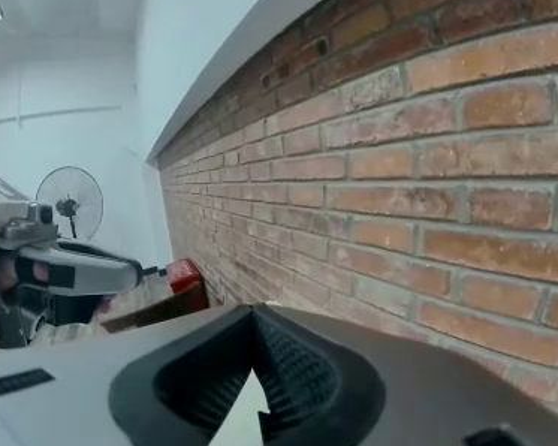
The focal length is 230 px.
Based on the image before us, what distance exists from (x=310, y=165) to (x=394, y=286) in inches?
11.06

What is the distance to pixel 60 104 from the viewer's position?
1.644 m

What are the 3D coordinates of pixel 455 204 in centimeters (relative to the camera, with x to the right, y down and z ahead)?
(23.5, -1.9, 26.6)

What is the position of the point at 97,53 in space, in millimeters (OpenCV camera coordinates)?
(-2148, -2020, 1735)

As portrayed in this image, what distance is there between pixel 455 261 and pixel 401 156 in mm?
167

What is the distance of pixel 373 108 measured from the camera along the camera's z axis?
324mm

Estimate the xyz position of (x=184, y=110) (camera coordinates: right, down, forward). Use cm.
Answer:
(-36.9, -44.7, 77.3)

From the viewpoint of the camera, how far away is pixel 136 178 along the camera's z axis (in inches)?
91.95

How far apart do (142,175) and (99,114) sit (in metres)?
0.924

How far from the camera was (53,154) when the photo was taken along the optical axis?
5.667 feet

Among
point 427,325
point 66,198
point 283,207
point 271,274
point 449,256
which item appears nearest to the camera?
point 449,256

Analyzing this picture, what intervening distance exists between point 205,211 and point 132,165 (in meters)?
1.894

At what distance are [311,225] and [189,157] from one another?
991 millimetres

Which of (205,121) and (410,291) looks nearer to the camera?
(410,291)

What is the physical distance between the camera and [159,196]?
2436 millimetres

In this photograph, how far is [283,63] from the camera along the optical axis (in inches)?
17.50

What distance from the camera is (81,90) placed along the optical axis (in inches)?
68.92

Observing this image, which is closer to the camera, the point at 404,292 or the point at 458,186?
the point at 458,186

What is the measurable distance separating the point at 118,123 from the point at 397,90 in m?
2.907

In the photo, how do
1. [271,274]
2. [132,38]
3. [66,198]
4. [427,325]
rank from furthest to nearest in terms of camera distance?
[132,38]
[66,198]
[271,274]
[427,325]

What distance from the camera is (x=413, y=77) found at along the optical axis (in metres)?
0.259

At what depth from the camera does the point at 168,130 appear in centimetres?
108.1

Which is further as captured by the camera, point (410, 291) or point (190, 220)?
point (190, 220)
